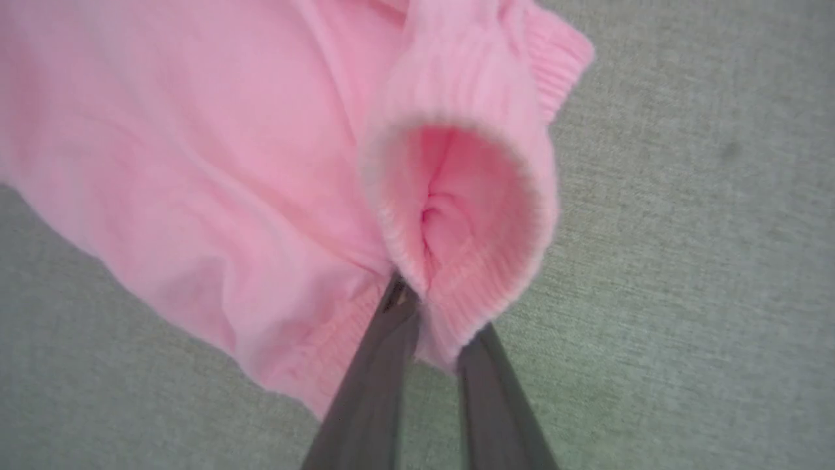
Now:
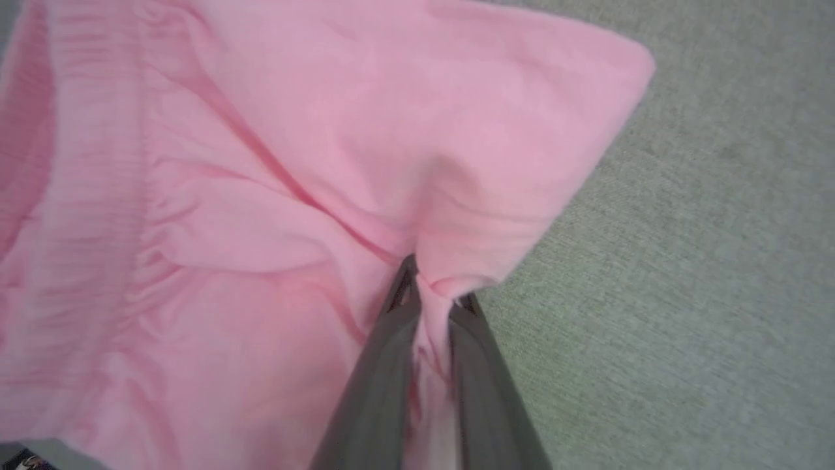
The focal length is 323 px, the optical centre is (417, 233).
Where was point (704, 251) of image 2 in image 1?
[577, 232]
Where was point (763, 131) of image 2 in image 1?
[623, 86]
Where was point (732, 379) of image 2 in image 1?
[644, 364]
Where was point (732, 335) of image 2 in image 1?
[632, 316]
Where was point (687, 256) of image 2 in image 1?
[559, 242]
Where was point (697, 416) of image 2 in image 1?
[611, 412]
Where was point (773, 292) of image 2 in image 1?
[671, 260]
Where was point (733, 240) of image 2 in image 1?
[610, 213]
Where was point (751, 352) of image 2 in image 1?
[660, 331]
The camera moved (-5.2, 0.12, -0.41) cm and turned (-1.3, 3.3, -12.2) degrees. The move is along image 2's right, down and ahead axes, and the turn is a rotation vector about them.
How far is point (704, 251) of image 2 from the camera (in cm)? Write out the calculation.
Same point in image 1: (577, 232)
Lens distortion: small
With the camera's turn undone = (577, 232) rotated by (1.3, -3.3, 12.2) degrees = (552, 256)
Shift in x = 552 − 704 = -152 px
Pixels from centre = 552 − 417 = 135 px
Depth = (focal length × move right − pixels from centre × move ahead) / shift = (323 × (-5.2) − 135 × (-0.41)) / (-152) = (-1679.6 − (-55.35)) / (-152) = -1624.25 / (-152) = 10.7 cm
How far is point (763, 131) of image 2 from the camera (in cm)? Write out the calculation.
Same point in image 1: (623, 86)
Lens distortion: too large to triangulate
Depth ≈ 10.5 cm
